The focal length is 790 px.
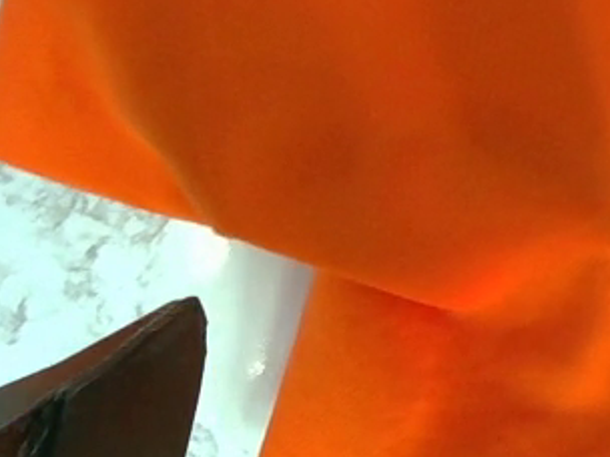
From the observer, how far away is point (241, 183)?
17.2 cm

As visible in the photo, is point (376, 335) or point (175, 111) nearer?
point (175, 111)

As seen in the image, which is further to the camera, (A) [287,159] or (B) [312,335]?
(B) [312,335]

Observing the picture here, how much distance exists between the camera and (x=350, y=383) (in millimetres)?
196

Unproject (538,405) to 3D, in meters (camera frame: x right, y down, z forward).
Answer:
(0.057, 0.044, 0.188)

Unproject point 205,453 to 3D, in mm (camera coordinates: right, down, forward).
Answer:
(-28, 66, 239)

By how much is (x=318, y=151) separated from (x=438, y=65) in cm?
3.2

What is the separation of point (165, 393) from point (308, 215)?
0.06 m

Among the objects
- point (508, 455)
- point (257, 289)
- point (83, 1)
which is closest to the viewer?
point (83, 1)

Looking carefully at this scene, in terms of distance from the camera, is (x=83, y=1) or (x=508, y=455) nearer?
(x=83, y=1)

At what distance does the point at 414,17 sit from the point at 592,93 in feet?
0.14

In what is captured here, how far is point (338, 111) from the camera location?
17.0 centimetres

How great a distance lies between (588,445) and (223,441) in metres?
0.11

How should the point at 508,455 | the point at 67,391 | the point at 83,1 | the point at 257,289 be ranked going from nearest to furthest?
1. the point at 67,391
2. the point at 83,1
3. the point at 508,455
4. the point at 257,289

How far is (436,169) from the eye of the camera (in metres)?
0.17

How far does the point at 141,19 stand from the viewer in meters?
0.17

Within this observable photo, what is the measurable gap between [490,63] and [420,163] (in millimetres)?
27

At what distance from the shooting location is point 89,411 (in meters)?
0.10

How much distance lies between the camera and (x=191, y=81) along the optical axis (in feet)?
0.55

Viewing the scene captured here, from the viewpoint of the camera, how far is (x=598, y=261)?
0.18m

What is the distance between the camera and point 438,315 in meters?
0.19

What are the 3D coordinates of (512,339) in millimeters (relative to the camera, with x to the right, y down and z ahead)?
(50, 27, 187)

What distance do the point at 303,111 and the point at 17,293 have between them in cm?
10.2
